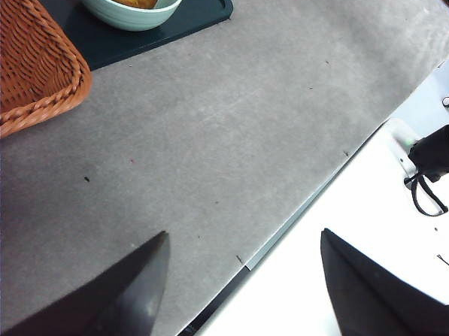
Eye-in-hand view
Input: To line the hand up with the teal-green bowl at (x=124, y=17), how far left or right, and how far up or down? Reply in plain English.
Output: Go 12 cm left and 8 cm up.
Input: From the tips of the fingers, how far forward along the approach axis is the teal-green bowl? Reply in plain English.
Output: 27 cm from the fingertips.
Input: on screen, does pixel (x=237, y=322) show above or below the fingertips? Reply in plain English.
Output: Pixel (x=237, y=322) appears below the fingertips in the 2D image.
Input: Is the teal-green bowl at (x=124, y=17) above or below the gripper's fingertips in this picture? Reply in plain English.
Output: In the picture, the teal-green bowl at (x=124, y=17) is above the gripper's fingertips.
